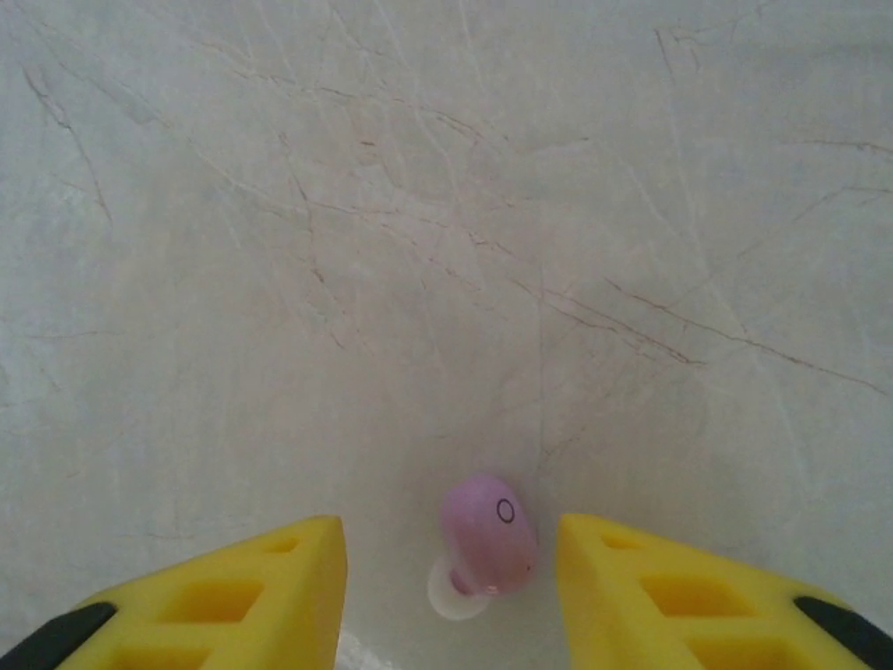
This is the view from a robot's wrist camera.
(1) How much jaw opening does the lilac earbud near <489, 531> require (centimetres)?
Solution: roughly 1.7 cm
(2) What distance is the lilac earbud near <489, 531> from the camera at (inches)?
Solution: roughly 3.8 in
